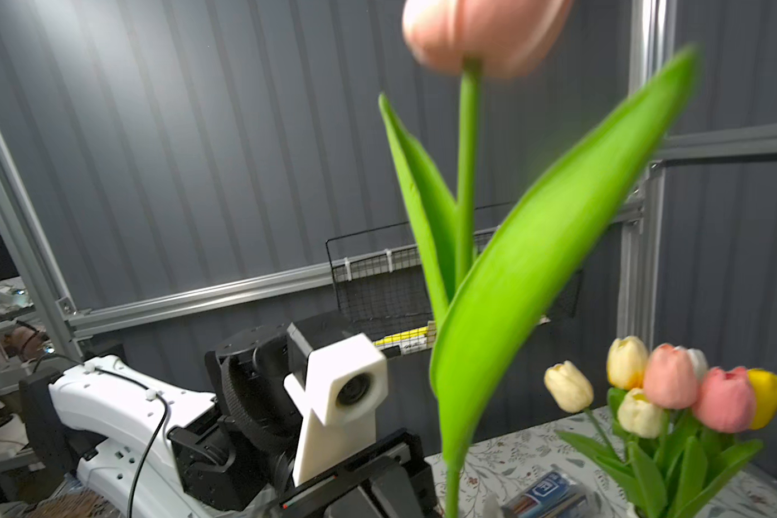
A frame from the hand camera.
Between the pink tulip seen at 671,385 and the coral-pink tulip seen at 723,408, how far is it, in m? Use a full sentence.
The coral-pink tulip seen at 723,408 and the pink tulip seen at 671,385 sit about 0.036 meters from each other.
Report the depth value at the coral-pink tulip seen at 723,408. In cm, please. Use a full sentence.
The coral-pink tulip seen at 723,408 sits 27.3 centimeters from the camera.
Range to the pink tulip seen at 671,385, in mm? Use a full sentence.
The distance from the camera to the pink tulip seen at 671,385 is 280 millimeters.
